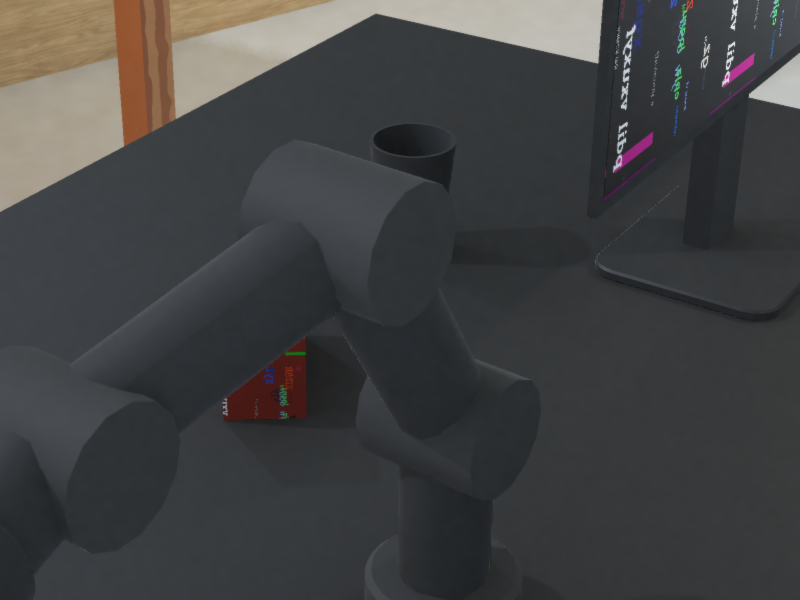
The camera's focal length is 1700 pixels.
Prompt: how about pixel (458, 104), is it farther than 400 cm from the camera
Write 1 for yes and 0 for no.
Response: 0

Prompt: Report the depth value at pixel (281, 406). Measure in centimeters. Tell me briefly.
Response: The distance from the camera to pixel (281, 406) is 126.7 cm.

Prompt: If you stretched a string from pixel (451, 149) straight to pixel (270, 359), how long would it be in centimeters? Tell me briefly.
Response: Measured in 3D, the distance from pixel (451, 149) to pixel (270, 359) is 65.2 cm.

Prompt: Camera distance of pixel (398, 216) in centimeters? Tell me briefly.
Response: Pixel (398, 216) lies at roughly 81.8 cm from the camera.

